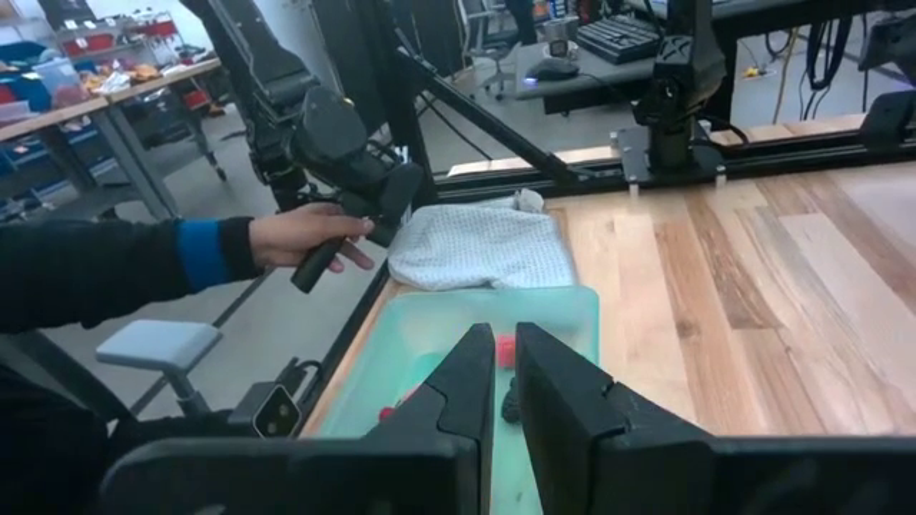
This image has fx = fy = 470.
How far from the camera would you say the container @ x=424, y=322 is? In cm, please.
44.2 cm
How far is the container @ x=424, y=322 laterally from where the fingertips are? In cm, please.
4.4 cm left
